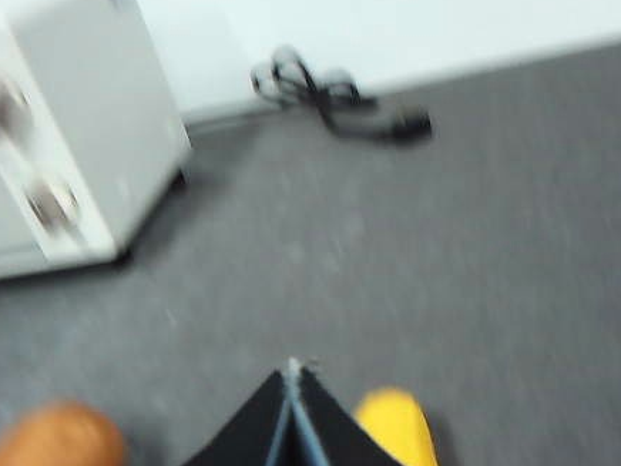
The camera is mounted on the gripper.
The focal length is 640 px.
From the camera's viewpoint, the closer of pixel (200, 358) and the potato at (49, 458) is the potato at (49, 458).
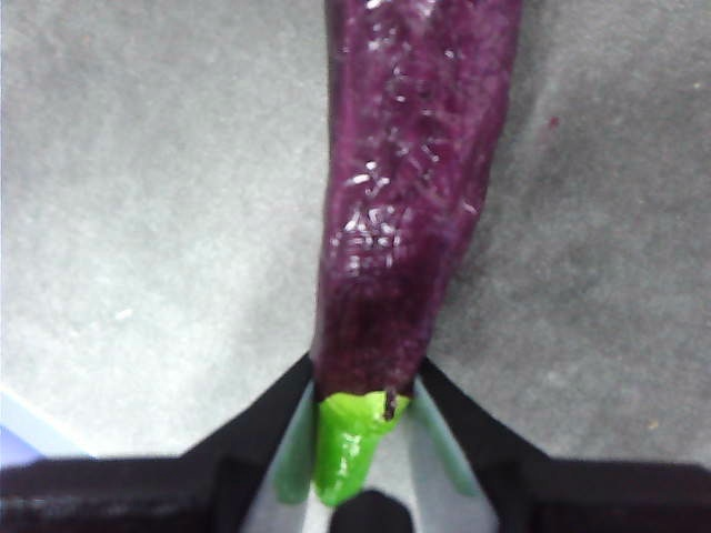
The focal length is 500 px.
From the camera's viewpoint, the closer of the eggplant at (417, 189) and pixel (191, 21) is the eggplant at (417, 189).
